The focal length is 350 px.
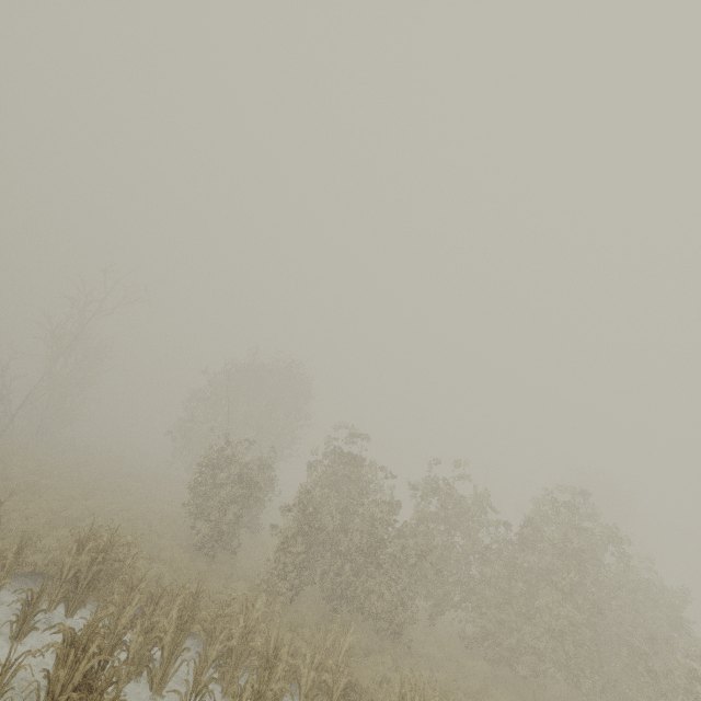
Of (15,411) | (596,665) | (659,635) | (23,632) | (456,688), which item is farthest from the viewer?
(15,411)

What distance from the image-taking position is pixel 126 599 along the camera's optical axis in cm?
773

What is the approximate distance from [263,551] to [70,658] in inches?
567

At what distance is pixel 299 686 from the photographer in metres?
7.39

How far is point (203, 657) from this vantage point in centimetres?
752

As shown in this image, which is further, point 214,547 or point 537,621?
point 214,547

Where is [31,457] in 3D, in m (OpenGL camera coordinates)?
(-19.77, -6.61, -21.70)

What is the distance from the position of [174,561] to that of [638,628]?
56.5 feet

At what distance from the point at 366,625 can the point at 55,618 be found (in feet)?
31.8

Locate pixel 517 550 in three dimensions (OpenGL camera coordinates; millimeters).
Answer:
(6560, -7851, -13766)

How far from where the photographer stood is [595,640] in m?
12.7

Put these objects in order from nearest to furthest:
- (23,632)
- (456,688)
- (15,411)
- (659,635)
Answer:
1. (23,632)
2. (456,688)
3. (659,635)
4. (15,411)

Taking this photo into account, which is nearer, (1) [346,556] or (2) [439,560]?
(1) [346,556]

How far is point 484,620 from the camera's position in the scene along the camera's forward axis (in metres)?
13.5

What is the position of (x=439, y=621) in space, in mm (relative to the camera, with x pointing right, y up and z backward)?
(4214, -12798, -16547)

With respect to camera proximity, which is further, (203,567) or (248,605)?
(203,567)

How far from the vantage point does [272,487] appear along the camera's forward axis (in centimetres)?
1997

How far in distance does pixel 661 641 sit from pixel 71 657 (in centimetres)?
2021

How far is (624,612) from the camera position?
44.7ft

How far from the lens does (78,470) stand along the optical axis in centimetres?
2155

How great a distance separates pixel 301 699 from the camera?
24.0ft
